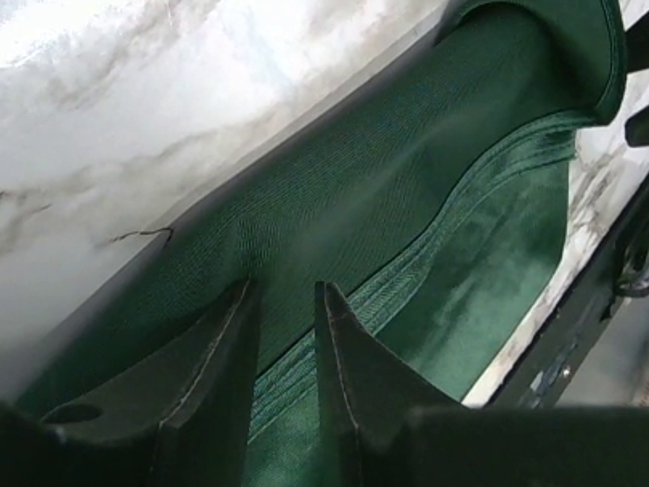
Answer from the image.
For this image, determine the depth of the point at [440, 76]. 171 mm
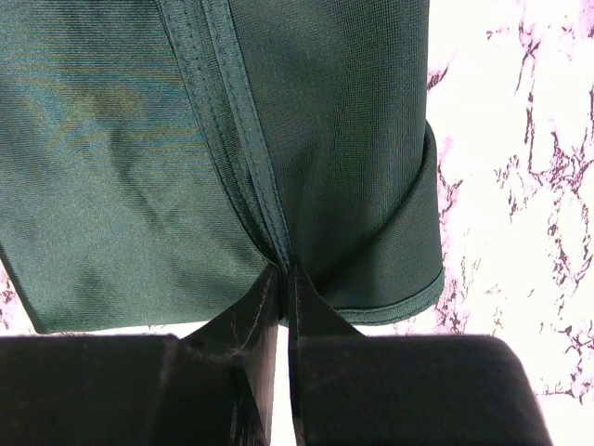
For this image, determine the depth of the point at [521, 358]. 170 mm
